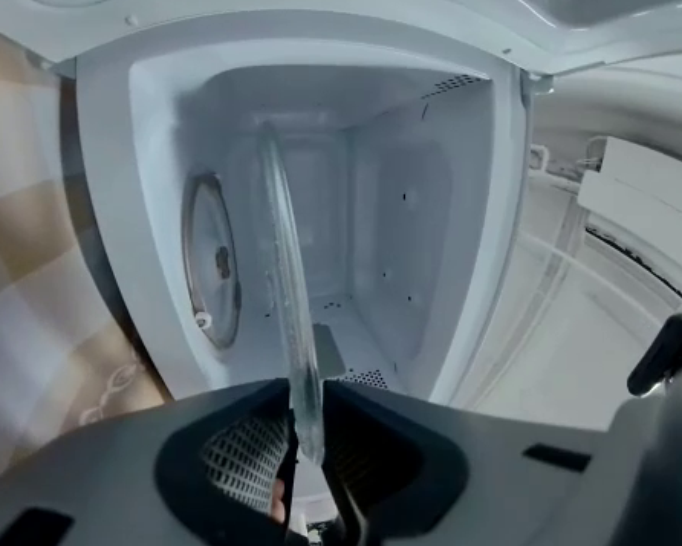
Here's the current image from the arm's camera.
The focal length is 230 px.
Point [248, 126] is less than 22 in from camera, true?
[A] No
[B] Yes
B
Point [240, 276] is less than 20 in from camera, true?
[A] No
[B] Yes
B
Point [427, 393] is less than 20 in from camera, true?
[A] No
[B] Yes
B
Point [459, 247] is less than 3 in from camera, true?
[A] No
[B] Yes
A
